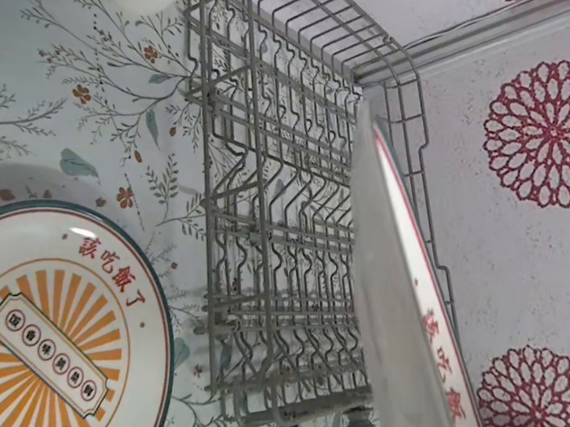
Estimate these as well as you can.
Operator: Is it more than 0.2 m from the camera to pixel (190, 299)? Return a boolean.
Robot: True
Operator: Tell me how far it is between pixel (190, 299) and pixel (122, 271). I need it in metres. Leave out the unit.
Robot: 0.091
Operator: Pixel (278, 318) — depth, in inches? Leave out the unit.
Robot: 21.2
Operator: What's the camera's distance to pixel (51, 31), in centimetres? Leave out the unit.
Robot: 40.0
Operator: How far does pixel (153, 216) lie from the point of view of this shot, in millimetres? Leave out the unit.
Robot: 445
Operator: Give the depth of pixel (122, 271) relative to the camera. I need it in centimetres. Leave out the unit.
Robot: 38.2
